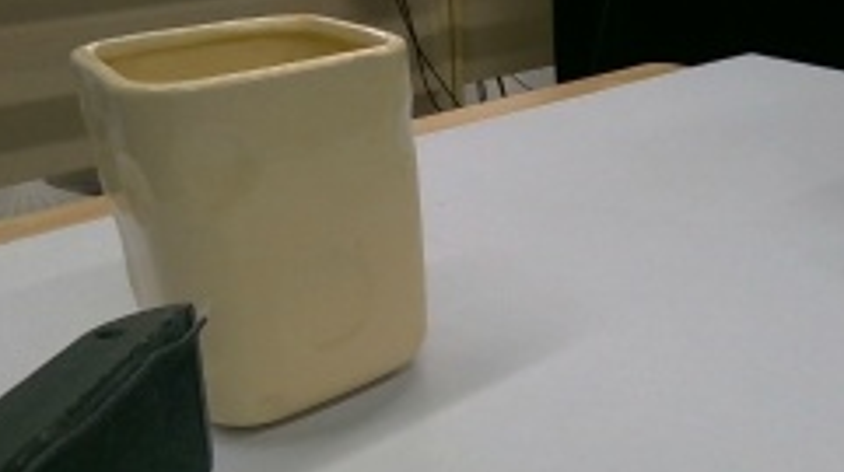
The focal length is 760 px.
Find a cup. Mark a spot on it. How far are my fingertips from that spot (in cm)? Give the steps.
Where the fingertips would meet: at (541, 337), depth ≈ 11.4 cm
Cup: at (246, 110), depth ≈ 19.1 cm
Forward = object depth - fingertip depth = 19.1 - 11.4 = 7.7 cm
Right of the fingertips ≈ -6.7 cm
Down from the fingertips ≈ -5.2 cm
Total distance = sqrt(forward^2 + right^2 + down^2) = sqrt(7.7^2 + (-6.7)^2 + (-5.2)^2) = 11.5 cm
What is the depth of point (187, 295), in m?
0.210
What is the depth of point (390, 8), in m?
1.588
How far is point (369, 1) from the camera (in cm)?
155.1
